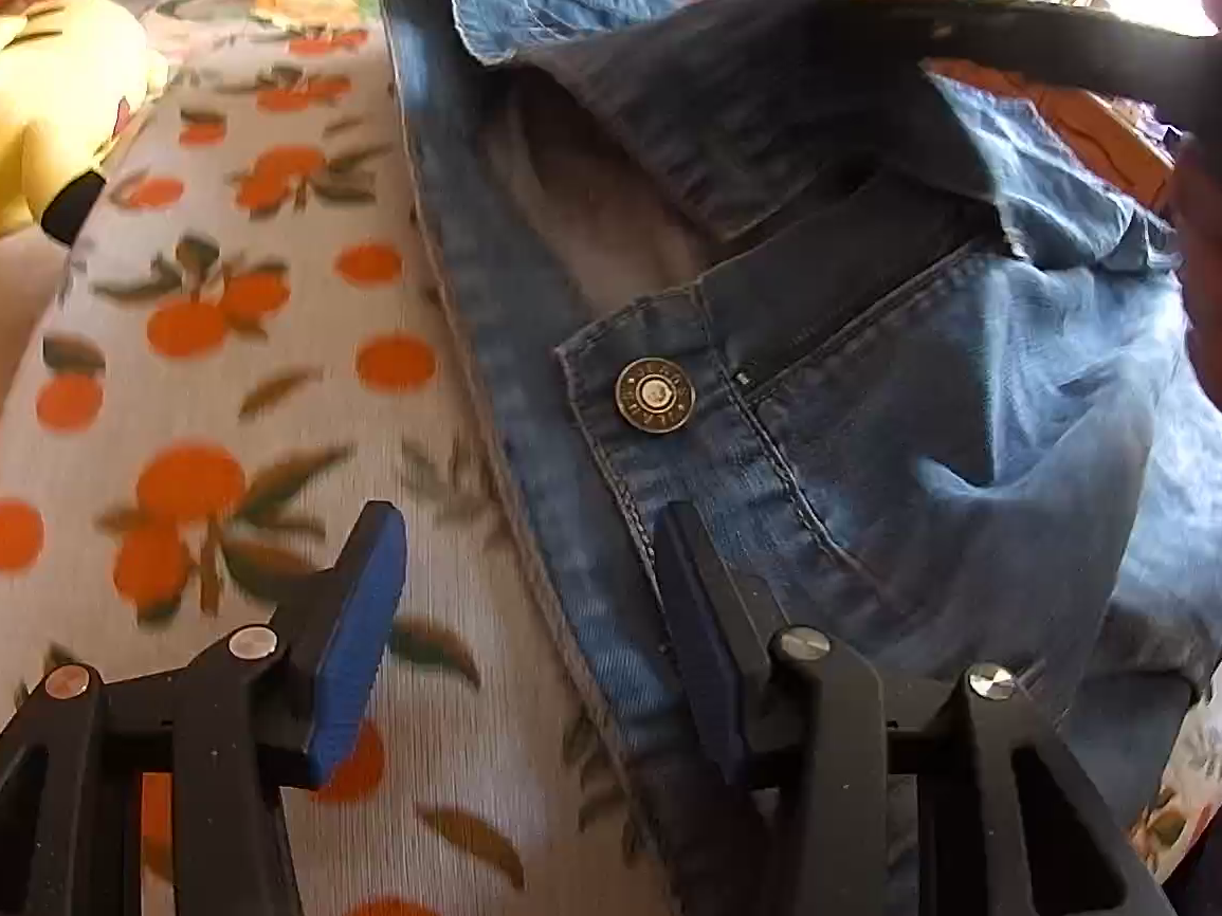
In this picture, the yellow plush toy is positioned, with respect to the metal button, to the left.
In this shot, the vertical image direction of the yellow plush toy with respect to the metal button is up.
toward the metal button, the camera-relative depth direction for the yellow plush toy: closer
